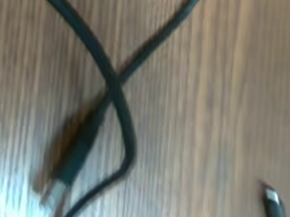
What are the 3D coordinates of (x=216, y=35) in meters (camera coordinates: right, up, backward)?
(0.037, 0.039, -0.230)

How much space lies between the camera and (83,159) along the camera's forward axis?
205 mm

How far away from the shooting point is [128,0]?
8.18 inches

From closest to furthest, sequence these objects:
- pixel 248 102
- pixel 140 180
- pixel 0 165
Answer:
pixel 0 165, pixel 140 180, pixel 248 102

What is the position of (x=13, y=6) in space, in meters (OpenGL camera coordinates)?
(-0.059, 0.045, -0.185)

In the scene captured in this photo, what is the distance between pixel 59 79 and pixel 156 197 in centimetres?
7.7

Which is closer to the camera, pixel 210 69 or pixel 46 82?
pixel 46 82

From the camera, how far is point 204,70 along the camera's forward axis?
22.9cm

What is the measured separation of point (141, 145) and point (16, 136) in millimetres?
61

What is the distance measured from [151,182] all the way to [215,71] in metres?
0.066

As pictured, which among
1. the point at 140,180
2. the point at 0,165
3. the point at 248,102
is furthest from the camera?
the point at 248,102

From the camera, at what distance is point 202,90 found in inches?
9.04

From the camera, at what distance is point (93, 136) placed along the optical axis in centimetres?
20.6

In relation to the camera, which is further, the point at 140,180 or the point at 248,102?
the point at 248,102

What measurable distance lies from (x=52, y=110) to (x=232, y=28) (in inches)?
4.14

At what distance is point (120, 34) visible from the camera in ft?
0.681

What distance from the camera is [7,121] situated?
7.47 inches

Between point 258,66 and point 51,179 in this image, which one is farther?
point 258,66

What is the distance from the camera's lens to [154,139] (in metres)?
0.221

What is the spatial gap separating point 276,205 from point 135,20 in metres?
0.131

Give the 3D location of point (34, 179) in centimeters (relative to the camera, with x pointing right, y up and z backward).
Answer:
(-5.0, -3.2, -19.7)

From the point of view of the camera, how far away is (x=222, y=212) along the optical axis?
242 mm

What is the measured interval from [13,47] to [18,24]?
0.41 inches
